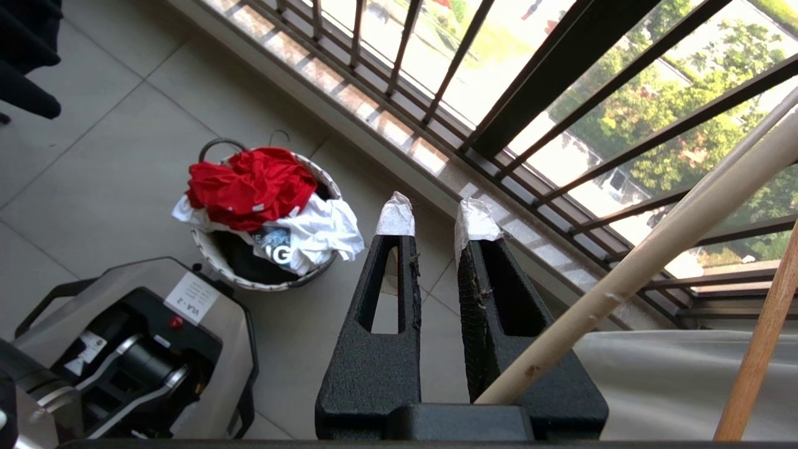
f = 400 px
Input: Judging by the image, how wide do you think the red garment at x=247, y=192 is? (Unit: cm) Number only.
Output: 17.7
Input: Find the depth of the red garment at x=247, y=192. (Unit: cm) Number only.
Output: 91.0
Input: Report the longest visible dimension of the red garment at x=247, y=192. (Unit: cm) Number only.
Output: 29.2
